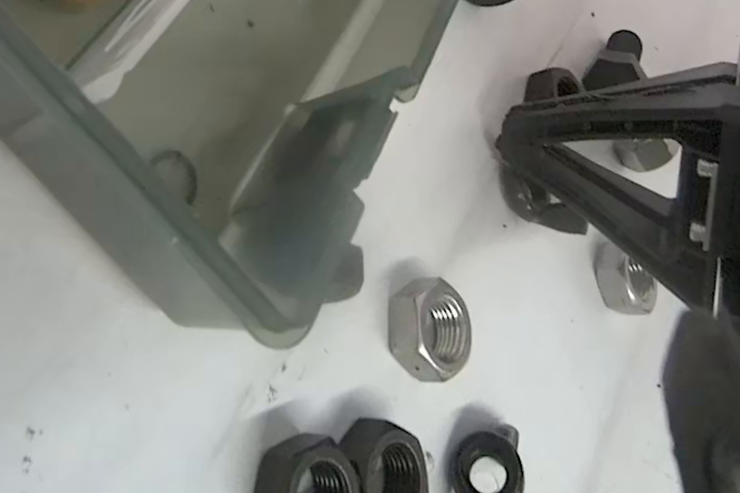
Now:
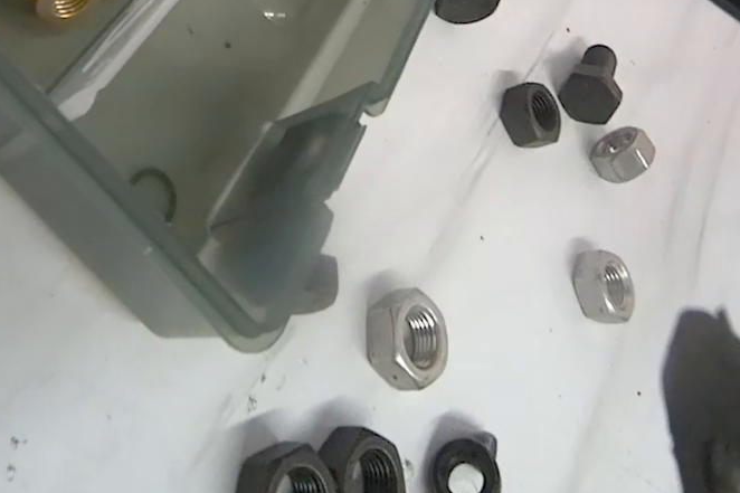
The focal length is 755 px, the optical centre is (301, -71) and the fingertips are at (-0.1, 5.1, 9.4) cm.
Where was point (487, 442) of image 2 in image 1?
[508, 435]
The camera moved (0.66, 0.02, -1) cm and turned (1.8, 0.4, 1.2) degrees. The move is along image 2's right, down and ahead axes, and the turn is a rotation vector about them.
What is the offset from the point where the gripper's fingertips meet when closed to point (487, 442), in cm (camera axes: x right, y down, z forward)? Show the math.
Match in image 1: (508, 435)
Lens distortion: small
Without the rotation = (508, 435) rotated by (-1.8, -0.4, -1.2) degrees = (518, 465)
Parallax in x = 518 - 487 = 31 px
Pixels from centre = 518 - 301 = 217 px
Depth = (focal length · move right - pixels from centre · move ahead) / parallax = (755 · 0.66 - 217 · (-1)) / 31 = (498.3 - (-217)) / 31 = 715.3 / 31 = 23.1 cm
Right of the camera ≈ 5.7 cm
Down from the camera ≈ 14.7 cm
Offset = (right, down, depth) - fingertips = (5.7, 14.7, 23.1) - (-0.1, 5.1, 9.4) = (5.8, 9.6, 13.7) cm
Would closing now pinch that exact spot? no
